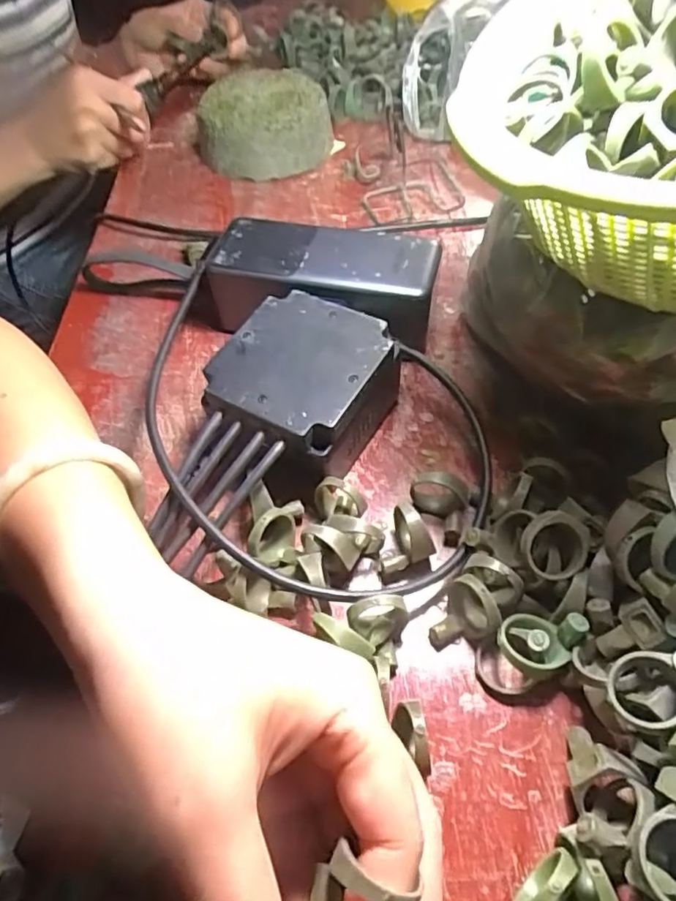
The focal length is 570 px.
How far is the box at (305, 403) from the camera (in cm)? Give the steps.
Edge pixels: (394, 344), (267, 480)
Real size ~ 9.4 cm
Size in pixels = sqrt((394 - 267)**2 + (480 - 344)**2) = 186 px
Depth = focal length * real size / size in pixels = 570 * 9.4 / 186 = 28.8 cm
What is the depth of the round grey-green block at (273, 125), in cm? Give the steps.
Edge pixels: (197, 125), (332, 125)
Real size ~ 11.1 cm
Size in pixels = 332 - 197 = 135 px
Depth = focal length * real size / size in pixels = 570 * 11.1 / 135 = 46.9 cm
